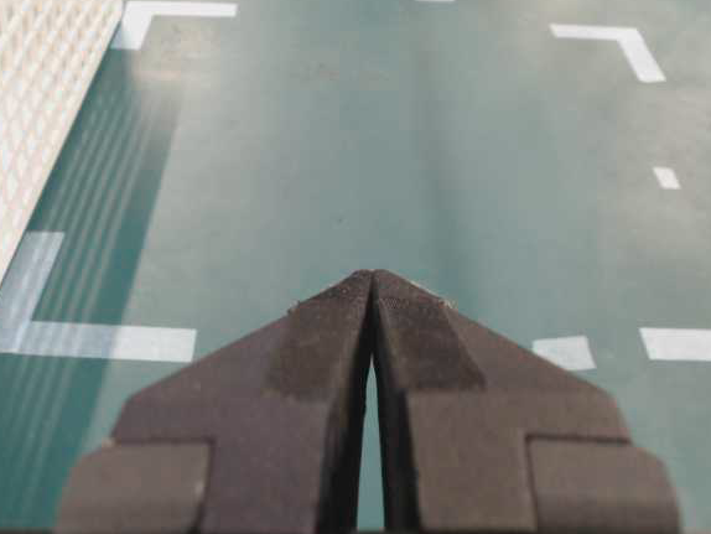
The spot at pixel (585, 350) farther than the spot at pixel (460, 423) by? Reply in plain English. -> The front-to-back separation from the spot at pixel (460, 423) back to the spot at pixel (585, 350) is 26.7 centimetres.
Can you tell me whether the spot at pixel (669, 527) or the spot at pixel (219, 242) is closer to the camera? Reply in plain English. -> Between the spot at pixel (219, 242) and the spot at pixel (669, 527), the nearer to the camera turns out to be the spot at pixel (669, 527).
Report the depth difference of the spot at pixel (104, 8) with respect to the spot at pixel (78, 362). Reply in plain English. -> Subtracting the depth of the spot at pixel (78, 362) from that of the spot at pixel (104, 8) gives 15.1 centimetres.
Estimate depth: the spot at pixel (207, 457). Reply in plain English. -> The spot at pixel (207, 457) sits 7.3 centimetres from the camera.
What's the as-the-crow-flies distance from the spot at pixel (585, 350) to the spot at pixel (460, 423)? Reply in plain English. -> The distance separating the spot at pixel (585, 350) and the spot at pixel (460, 423) is roughly 28.2 centimetres.
